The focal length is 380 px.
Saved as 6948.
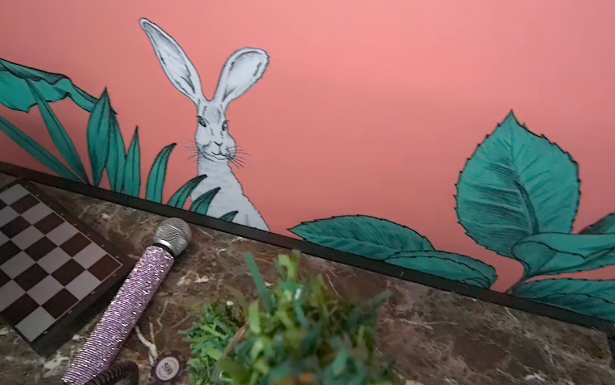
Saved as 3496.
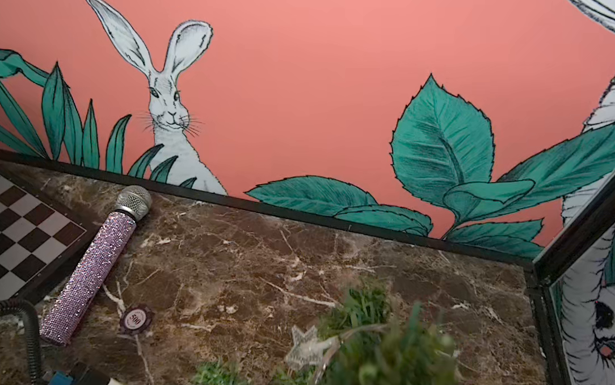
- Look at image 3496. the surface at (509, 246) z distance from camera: 26.2 inches
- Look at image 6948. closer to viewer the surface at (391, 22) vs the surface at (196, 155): the surface at (391, 22)
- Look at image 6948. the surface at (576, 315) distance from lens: 22.4 inches
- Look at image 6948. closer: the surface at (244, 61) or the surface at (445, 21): the surface at (445, 21)
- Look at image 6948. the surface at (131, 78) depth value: 21.3 inches
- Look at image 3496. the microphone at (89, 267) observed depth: 21.3 inches
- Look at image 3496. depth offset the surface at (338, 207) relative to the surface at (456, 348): 5.9 inches
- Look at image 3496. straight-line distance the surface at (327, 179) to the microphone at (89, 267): 14.6 inches
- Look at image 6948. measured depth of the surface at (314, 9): 16.5 inches
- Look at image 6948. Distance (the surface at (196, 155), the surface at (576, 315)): 24.9 inches
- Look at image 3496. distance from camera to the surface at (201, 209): 25.9 inches
